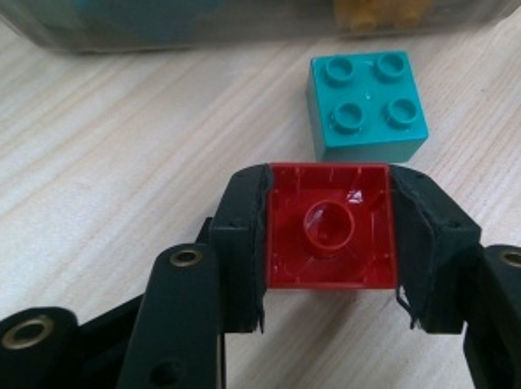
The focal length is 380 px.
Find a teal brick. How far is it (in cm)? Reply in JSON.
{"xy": [367, 121], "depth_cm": 11.4}
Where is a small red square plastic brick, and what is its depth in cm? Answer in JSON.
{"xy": [328, 221], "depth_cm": 8.9}
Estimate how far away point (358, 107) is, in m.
0.111
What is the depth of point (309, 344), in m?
0.110
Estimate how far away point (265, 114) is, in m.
0.135
